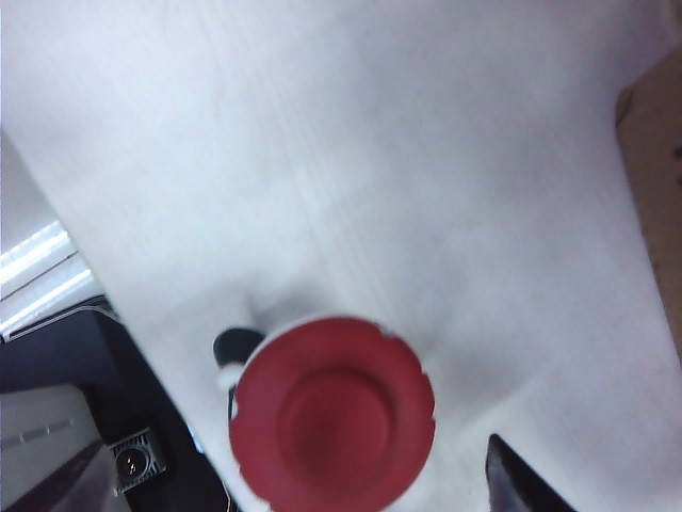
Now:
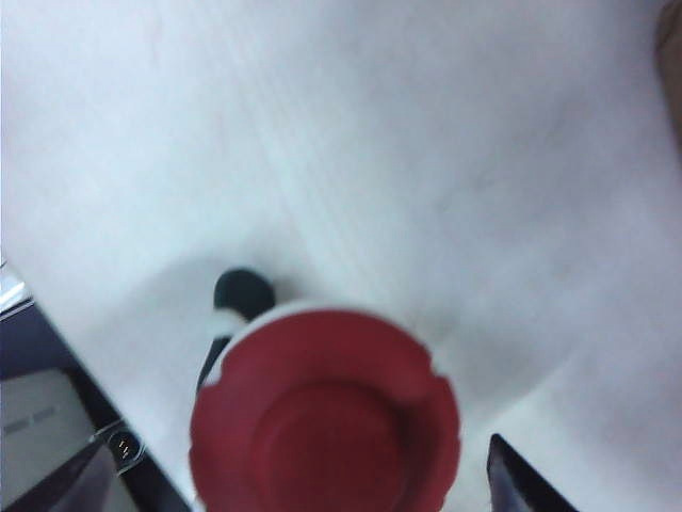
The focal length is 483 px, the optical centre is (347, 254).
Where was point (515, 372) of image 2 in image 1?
[496, 382]
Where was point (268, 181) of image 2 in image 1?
[299, 215]
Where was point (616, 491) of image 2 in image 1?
[581, 489]
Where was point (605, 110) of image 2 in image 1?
[575, 170]
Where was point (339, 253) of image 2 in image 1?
[354, 275]
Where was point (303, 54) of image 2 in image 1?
[333, 117]
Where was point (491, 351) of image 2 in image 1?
[477, 363]
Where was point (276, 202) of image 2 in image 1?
[305, 231]
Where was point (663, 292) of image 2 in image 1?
[622, 321]
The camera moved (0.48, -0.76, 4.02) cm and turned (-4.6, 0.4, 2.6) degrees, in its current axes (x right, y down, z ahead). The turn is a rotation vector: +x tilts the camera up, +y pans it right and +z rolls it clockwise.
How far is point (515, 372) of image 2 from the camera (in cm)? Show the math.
Match in image 1: (496, 382)
Lens distortion: small
Corrected for the turn = (496, 382) rotated by (4.6, -0.4, -2.6) degrees = (494, 334)
Shift in y = 334 − 372 = -38 px
Pixels from centre = 334 − 254 = 80 px
Depth = (focal length × move down − pixels from centre × move ahead) ÷ shift = (483 × (-0.76) − 80 × 4.02) ÷ (-38) = (-367.08 − 321.6) ÷ (-38) = -688.68 ÷ (-38) = 18.1 cm
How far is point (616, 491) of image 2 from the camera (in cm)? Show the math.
Match in image 1: (581, 489)
Lens distortion: small
Corrected for the turn = (581, 489) rotated by (4.6, -0.4, -2.6) degrees = (578, 432)
Shift in y = 432 − 491 = -59 px
Pixels from centre = 432 − 254 = 178 px
Depth = (focal length × move down − pixels from centre × move ahead) ÷ shift = (483 × (-0.76) − 178 × 4.02) ÷ (-59) = (-367.08 − 715.56) ÷ (-59) = -1082.64 ÷ (-59) = 18.3 cm
